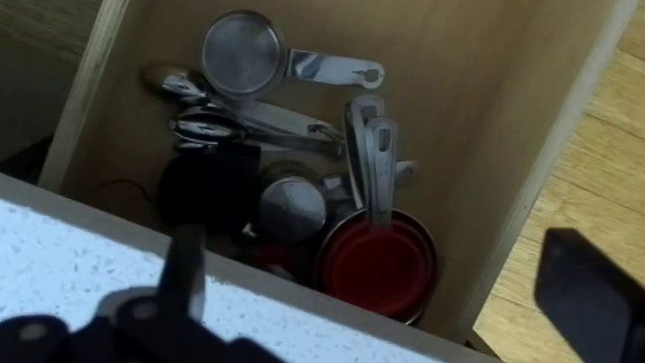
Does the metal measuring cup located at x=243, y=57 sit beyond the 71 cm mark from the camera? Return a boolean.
False
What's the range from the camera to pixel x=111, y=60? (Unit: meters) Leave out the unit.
0.317
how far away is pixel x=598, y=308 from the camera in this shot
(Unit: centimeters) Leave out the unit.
14.1
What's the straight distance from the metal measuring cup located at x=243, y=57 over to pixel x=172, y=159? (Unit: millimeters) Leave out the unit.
83
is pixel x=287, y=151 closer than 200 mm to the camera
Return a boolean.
False
